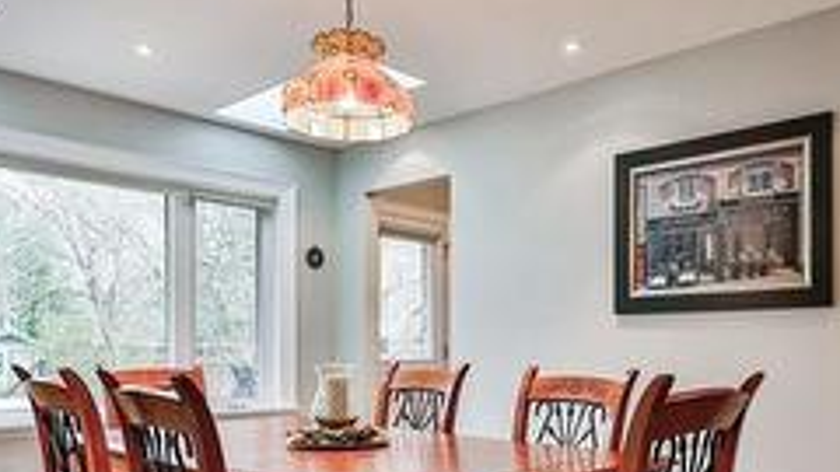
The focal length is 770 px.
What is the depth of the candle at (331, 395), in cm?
242.8
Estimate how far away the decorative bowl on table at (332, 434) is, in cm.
235.2
